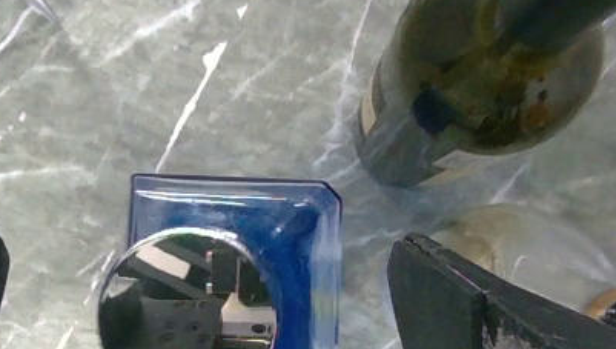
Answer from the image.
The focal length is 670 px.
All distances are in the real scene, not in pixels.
Input: From the point at (39,172), how far is the point at (383,297)? Round it. Reply in plain English.
Output: 24 centimetres or so.
Input: what depth is the point at (39,172) at
Round it. Reply in plain English.
Output: Approximately 43 centimetres.
Input: So how far away from us is the point at (88,97) in this picture? Round it. Reply in plain English.
Output: 44 centimetres, roughly.
Input: Can you tell how far the point at (489,206) is from the camera? Round it. Reply in plain English.
Output: Roughly 43 centimetres from the viewpoint.
Input: Could you work out the distance between the point at (88,97) and the point at (489,206)? Round it. Reply in plain English.
Output: Approximately 27 centimetres.
